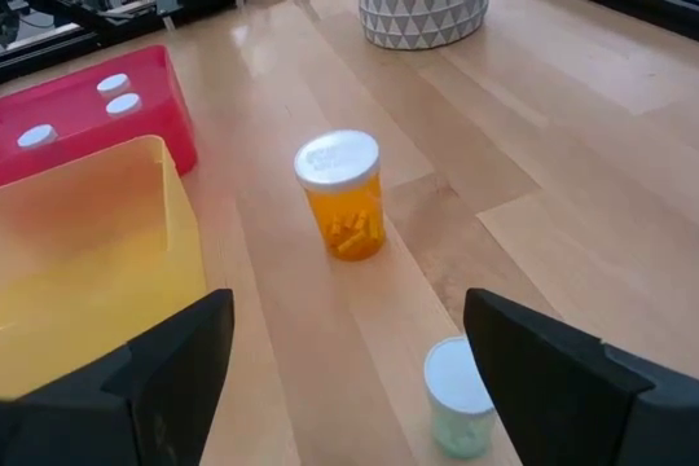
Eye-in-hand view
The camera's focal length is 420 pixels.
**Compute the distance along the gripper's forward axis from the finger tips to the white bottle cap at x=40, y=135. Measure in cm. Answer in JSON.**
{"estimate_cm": 22.4}

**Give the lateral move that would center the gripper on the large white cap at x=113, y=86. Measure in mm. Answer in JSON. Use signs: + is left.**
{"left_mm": 182}

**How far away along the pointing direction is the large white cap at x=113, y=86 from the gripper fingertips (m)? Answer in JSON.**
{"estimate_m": 0.273}

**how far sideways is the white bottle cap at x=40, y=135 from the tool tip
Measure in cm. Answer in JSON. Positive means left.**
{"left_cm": 22.1}

